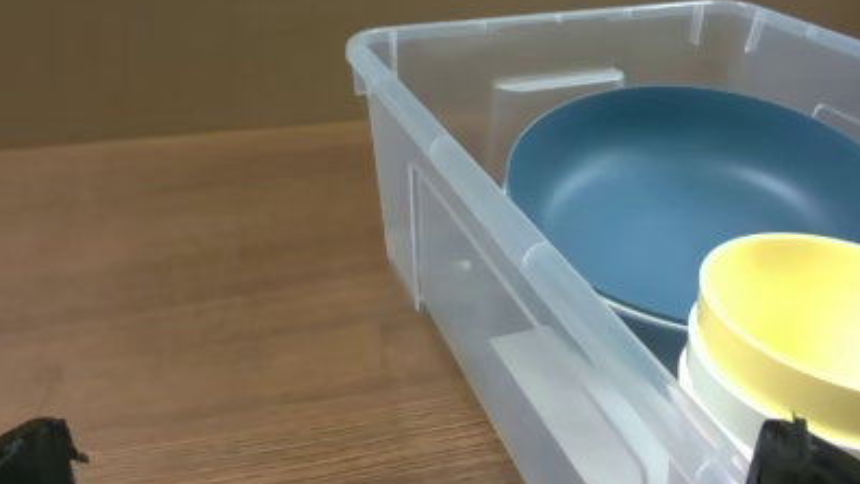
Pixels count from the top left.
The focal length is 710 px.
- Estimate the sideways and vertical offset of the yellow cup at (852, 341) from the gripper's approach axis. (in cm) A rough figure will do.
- right: 13 cm; down: 6 cm
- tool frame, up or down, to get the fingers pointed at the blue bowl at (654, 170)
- down
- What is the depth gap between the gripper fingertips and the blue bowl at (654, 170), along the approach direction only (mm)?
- 318 mm
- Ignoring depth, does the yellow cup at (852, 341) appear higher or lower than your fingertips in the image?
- higher
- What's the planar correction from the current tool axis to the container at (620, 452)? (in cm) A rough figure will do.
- right: 5 cm; down: 7 cm
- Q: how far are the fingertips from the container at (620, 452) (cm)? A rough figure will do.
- 11 cm
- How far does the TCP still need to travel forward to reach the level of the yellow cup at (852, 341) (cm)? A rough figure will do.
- 10 cm
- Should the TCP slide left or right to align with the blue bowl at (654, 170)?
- right
